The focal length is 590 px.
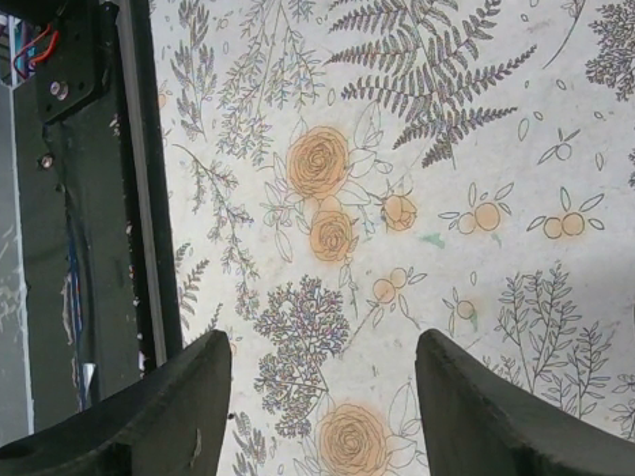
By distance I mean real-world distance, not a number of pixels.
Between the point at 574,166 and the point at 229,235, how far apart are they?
0.19 m

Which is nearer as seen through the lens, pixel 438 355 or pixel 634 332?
pixel 438 355

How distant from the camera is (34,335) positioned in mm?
437

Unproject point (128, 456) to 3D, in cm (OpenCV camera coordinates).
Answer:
(-2.4, 2.8, 7.4)

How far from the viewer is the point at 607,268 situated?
0.771ft

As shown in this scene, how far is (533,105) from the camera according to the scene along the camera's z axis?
10.25 inches

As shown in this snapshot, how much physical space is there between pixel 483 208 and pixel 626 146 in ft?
0.20

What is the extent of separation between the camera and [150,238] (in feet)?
1.29

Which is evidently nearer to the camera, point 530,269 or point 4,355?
point 530,269

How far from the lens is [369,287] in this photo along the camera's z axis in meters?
0.29

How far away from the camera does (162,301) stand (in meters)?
0.38

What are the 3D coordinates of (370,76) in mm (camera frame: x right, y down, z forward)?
(28, -83, 309)

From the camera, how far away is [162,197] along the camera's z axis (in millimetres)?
391

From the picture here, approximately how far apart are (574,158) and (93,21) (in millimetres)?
353

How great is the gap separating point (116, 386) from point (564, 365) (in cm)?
28.0

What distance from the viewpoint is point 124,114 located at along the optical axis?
42.0 centimetres

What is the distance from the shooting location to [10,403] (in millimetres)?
445

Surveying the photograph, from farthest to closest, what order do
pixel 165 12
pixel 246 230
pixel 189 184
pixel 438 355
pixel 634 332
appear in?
pixel 165 12
pixel 189 184
pixel 246 230
pixel 634 332
pixel 438 355

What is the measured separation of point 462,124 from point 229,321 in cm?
16.8

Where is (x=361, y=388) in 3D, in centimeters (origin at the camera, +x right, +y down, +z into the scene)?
(2.2, 7.5, 28.8)

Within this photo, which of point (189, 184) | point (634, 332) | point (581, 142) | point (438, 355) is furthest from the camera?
point (189, 184)

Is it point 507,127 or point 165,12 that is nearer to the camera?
point 507,127

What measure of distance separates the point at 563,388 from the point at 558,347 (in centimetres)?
1.7
